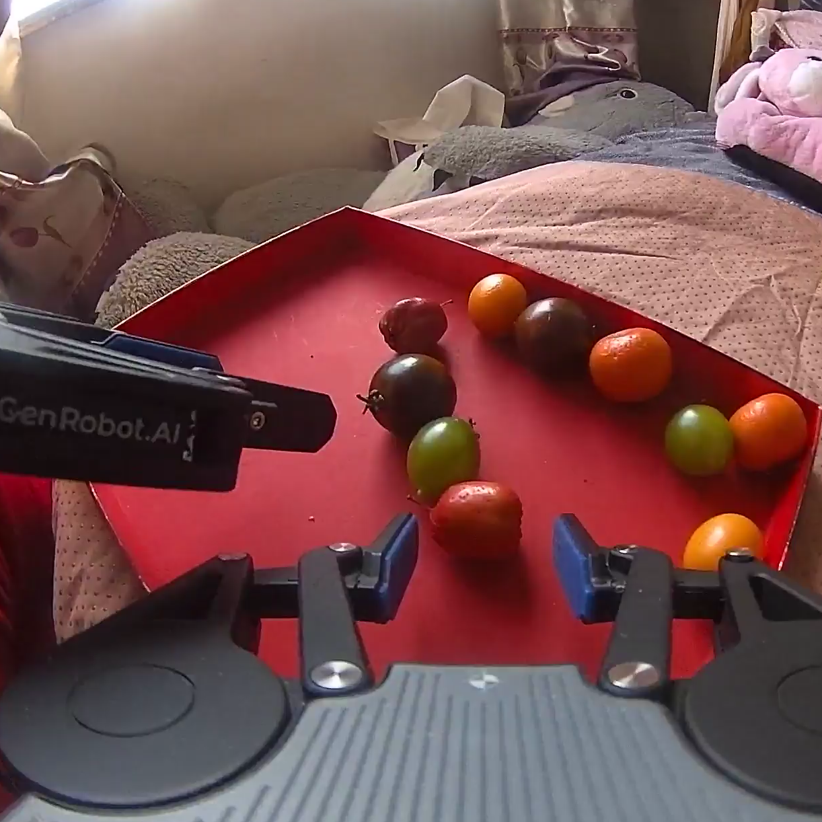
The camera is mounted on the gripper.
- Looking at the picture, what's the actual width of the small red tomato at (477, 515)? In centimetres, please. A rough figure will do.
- 3 cm wide.
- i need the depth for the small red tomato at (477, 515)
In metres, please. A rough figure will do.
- Around 0.16 m.
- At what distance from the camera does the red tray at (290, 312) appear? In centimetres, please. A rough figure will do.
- Roughly 30 cm.
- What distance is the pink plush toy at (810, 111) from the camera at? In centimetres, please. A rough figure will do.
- It's 41 cm away.
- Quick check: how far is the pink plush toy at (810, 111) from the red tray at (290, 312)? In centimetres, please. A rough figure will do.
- Estimated: 57 cm.
